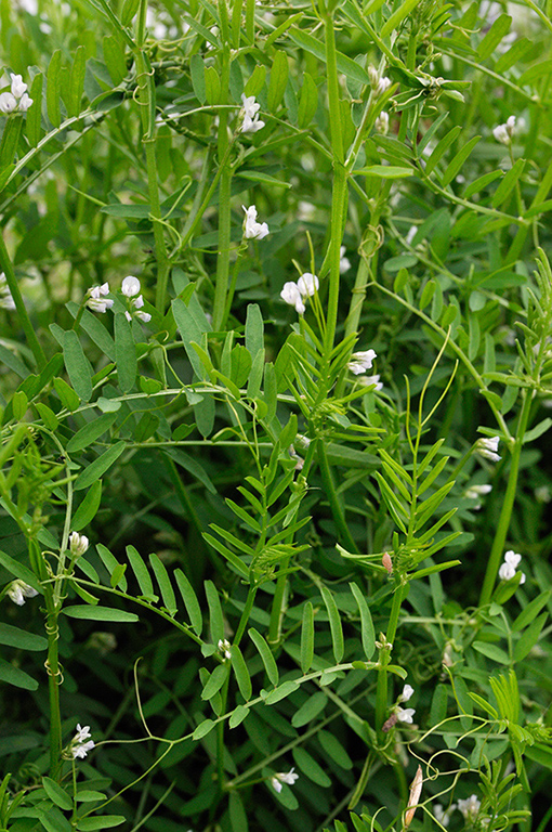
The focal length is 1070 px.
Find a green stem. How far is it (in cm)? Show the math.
Location: (337, 184)
Edge pixels: (330, 18), (330, 350)
Span in pixels = 350 − 18 = 332 px
True span ≈ 5.2 cm
Distance from the camera = focal length × true span ÷ span in pixels = 1070 × 5.2 ÷ 332 = 16.8 cm
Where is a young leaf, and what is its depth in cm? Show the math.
Location: (163, 584)
Edge pixels: (153, 553), (174, 614)
Span in pixels = √((174 − 153)² + (614 − 553)²) = 65 px
True span ≈ 1.1 cm
Distance from the camera = focal length × true span ÷ span in pixels = 1070 × 1.1 ÷ 65 = 18.1 cm
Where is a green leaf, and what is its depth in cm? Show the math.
Location: (125, 353)
Edge pixels: (121, 312), (128, 392)
Span in pixels = √((128 − 121)² + (392 − 312)²) = 80 px
True span ≈ 1.4 cm
Distance from the camera = focal length × true span ÷ span in pixels = 1070 × 1.4 ÷ 80 = 18.7 cm
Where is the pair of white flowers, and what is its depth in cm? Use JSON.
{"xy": [127, 290], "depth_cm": 18.8}
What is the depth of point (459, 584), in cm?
24.2
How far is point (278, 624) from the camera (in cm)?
19.3
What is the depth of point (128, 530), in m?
0.242
